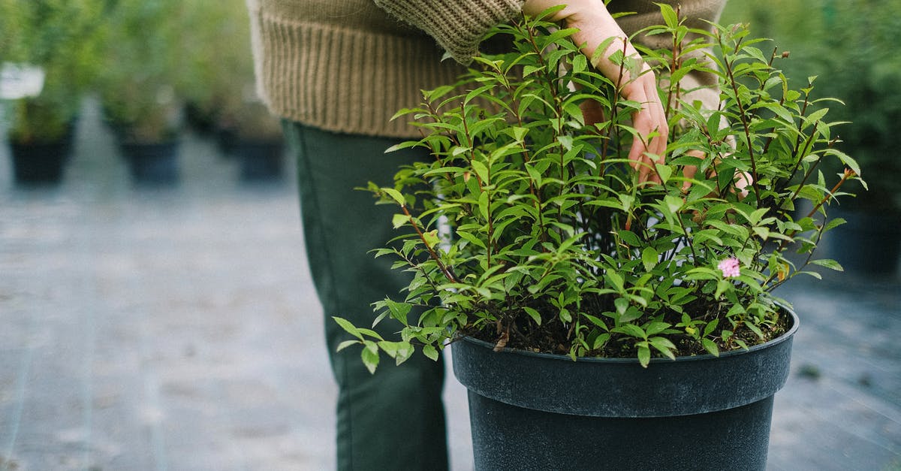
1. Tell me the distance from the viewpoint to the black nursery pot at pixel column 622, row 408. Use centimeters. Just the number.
107.0
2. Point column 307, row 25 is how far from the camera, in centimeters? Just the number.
147.5
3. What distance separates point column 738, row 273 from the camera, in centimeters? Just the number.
104.8
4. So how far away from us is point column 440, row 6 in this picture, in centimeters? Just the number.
122.6
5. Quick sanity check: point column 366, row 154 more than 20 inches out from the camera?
Yes.
